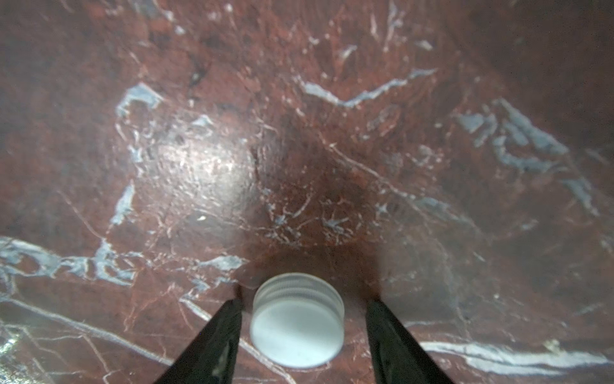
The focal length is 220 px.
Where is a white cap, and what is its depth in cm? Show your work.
Position in the image: (297, 320)
Endpoints: (294, 367), (300, 273)
Span in pixels = √((300 - 294)² + (367 - 273)²) = 94 px
Physical span ≈ 3.8 cm
Distance from the camera = focal length · physical span / span in pixels = 220 · 3.8 / 94 = 8.9 cm
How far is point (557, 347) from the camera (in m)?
0.098
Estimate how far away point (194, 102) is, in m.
0.068
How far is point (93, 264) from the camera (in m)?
0.097
